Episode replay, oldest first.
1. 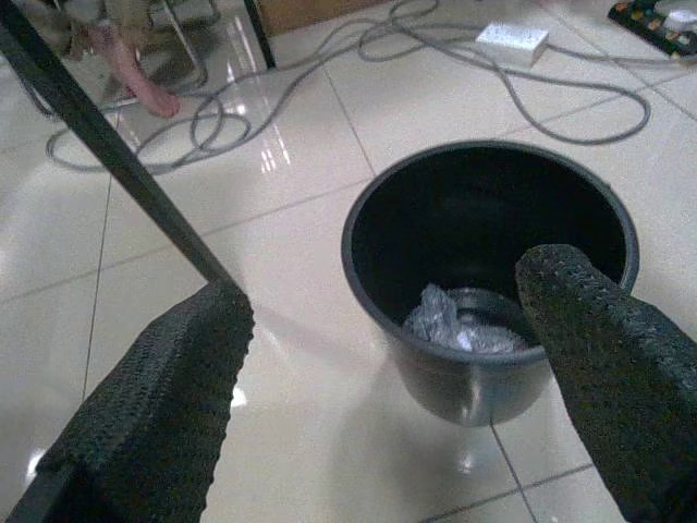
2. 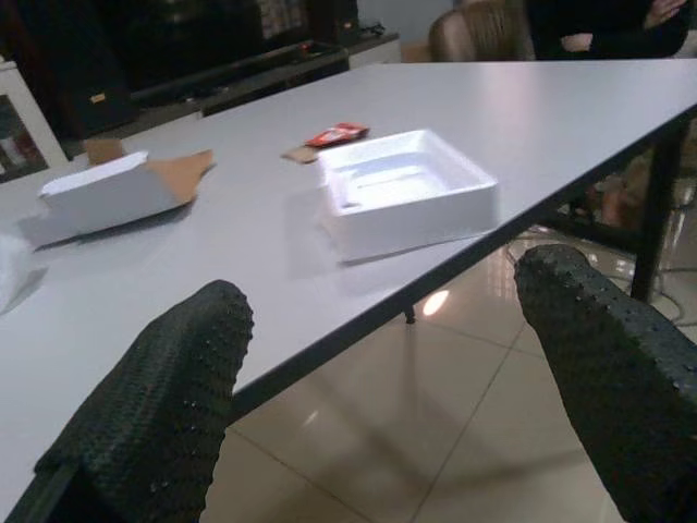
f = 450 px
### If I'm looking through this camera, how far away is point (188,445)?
About 2.7 inches

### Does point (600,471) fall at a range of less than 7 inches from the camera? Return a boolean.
True

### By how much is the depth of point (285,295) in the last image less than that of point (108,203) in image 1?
25.3 inches

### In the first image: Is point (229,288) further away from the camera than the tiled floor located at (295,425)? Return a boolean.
False

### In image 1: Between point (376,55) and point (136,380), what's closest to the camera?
Point (136,380)

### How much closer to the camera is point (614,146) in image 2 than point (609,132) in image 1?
15.4 inches

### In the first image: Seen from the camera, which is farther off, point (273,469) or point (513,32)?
Point (513,32)

